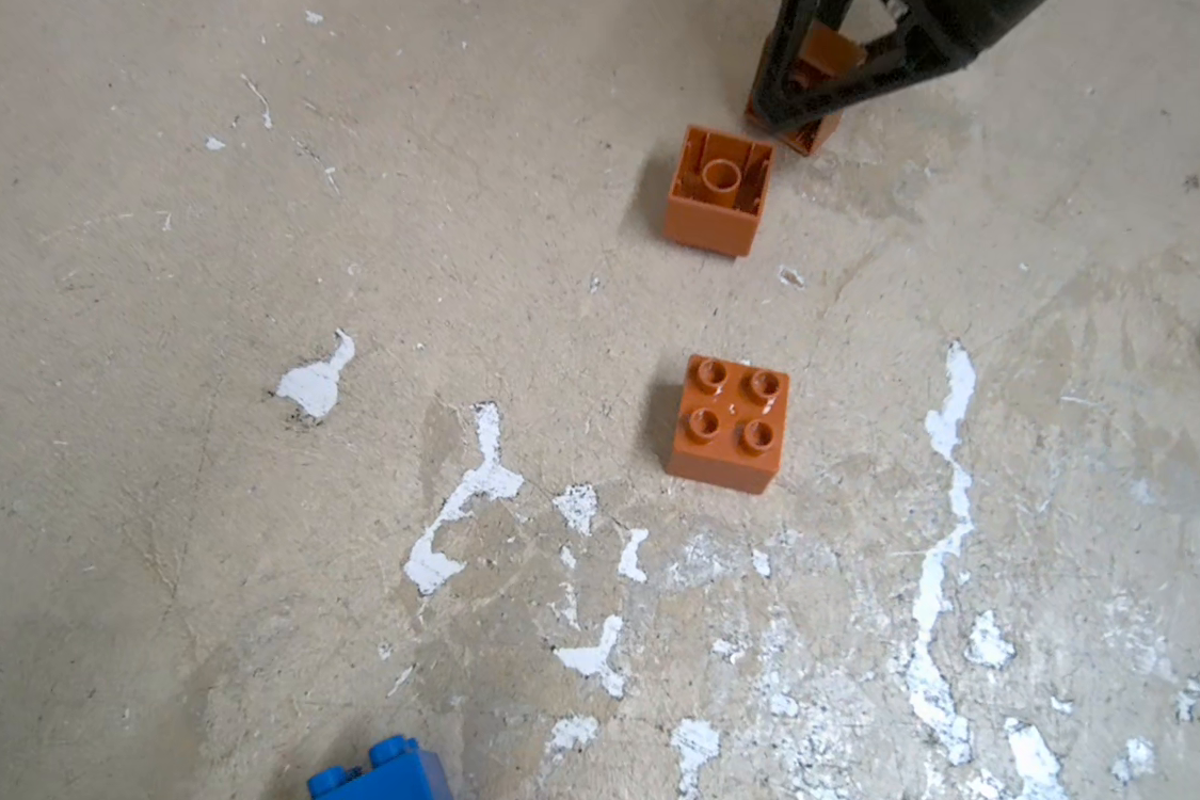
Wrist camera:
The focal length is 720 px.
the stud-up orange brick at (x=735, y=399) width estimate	31 millimeters
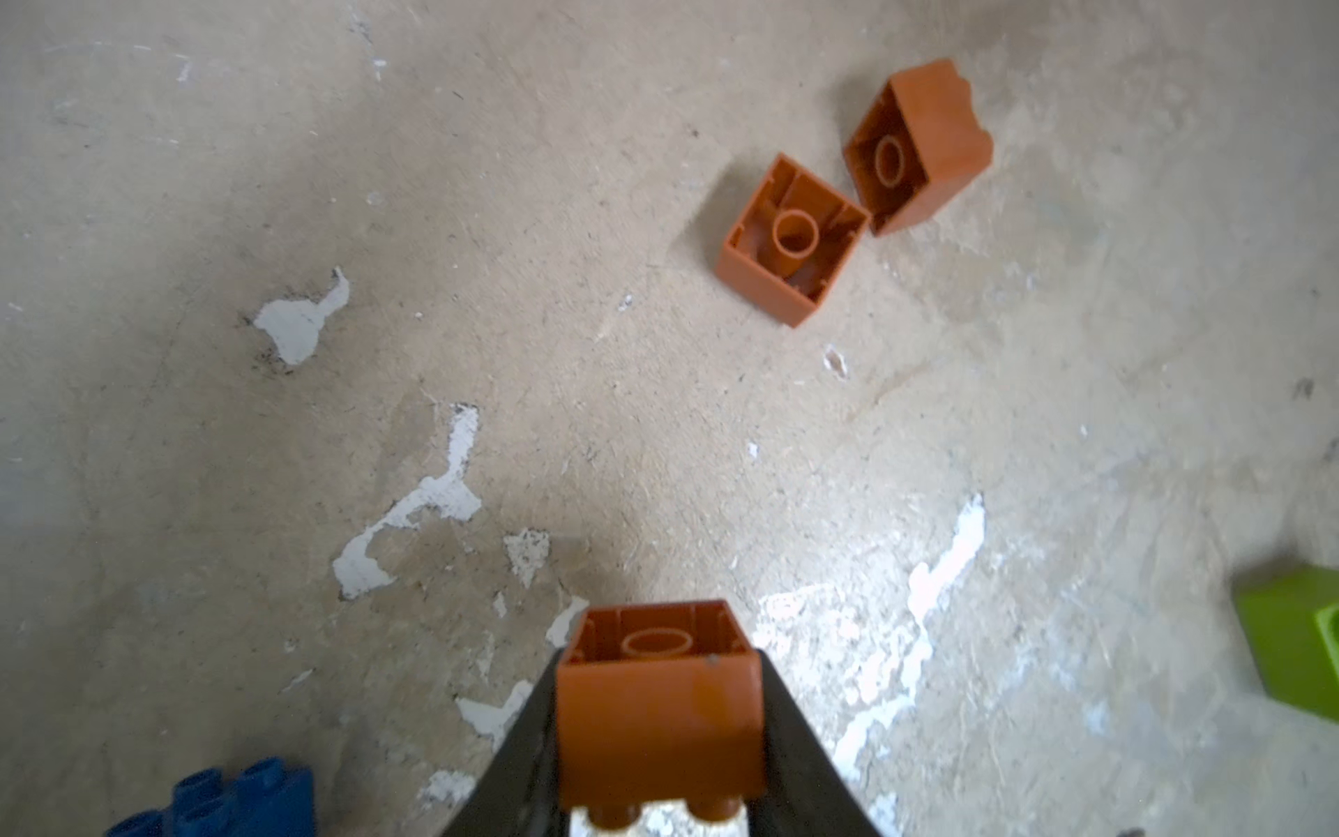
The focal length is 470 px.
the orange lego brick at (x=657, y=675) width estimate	31 millimeters
